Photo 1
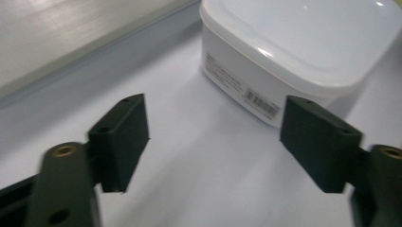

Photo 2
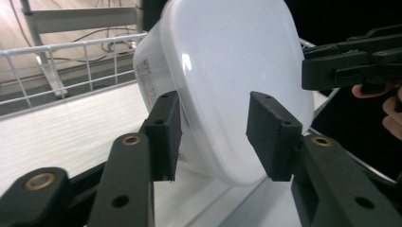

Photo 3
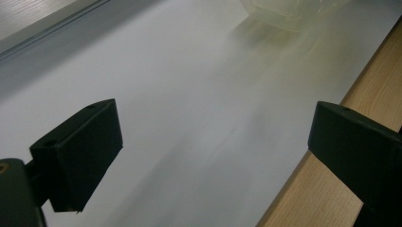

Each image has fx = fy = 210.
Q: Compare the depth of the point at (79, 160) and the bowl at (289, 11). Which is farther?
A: bowl at (289, 11)
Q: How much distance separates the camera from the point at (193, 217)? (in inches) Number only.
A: 4.5
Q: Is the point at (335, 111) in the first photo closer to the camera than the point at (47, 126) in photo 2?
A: Yes.
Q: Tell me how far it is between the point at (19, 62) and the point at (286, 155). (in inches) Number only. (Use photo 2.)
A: 77.4
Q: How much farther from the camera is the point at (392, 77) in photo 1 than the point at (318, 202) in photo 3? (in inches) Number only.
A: 2.8
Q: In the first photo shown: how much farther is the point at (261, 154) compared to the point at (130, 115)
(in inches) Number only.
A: 2.7
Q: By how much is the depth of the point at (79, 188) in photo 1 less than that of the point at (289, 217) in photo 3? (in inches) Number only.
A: 2.9
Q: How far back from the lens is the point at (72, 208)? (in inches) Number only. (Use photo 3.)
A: 2.7
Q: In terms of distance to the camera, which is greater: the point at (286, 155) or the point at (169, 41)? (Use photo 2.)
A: point at (169, 41)
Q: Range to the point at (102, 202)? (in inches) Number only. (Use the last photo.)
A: 4.7
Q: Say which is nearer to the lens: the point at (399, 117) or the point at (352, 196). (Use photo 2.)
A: point at (352, 196)
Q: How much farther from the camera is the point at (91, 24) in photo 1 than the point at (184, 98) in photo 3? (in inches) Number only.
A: 1.3
